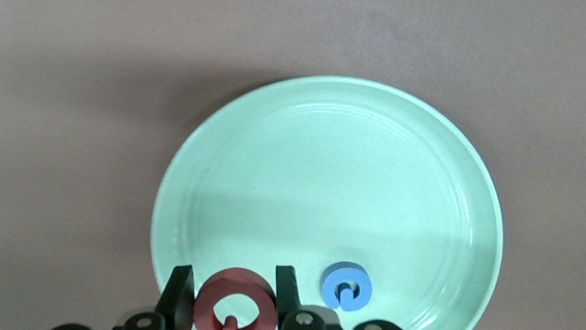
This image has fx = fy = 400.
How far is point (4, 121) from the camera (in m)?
0.250
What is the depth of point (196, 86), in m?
0.238
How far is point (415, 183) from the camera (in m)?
0.235
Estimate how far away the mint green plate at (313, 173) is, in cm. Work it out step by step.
Real size ≈ 18.6 cm
Edge pixels: (171, 163), (501, 241)
Apparent size = √((501 - 171)² + (241 - 163)²) = 339 px
Distance from the camera = focal length · real size / apparent size = 400 · 18.6 / 339 = 21.9 cm
